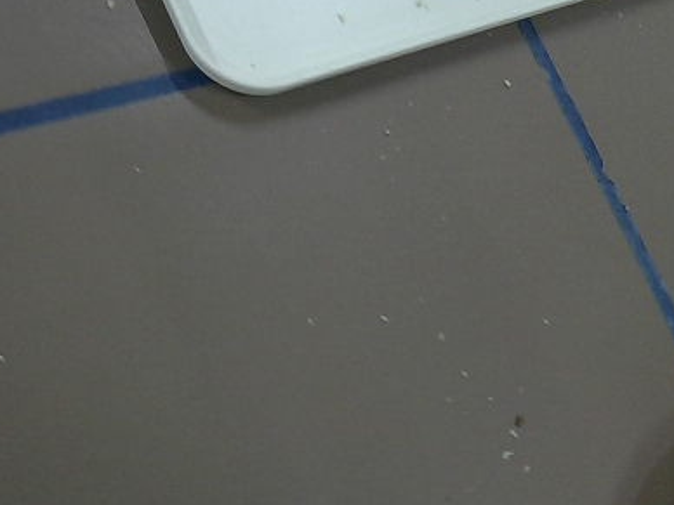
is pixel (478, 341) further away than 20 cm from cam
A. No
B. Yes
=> B
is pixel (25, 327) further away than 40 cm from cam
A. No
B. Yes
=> A
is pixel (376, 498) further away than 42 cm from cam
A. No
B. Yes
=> A
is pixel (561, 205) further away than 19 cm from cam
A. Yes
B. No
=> A
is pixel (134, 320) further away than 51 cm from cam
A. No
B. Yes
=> A
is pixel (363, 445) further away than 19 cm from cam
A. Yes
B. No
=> A
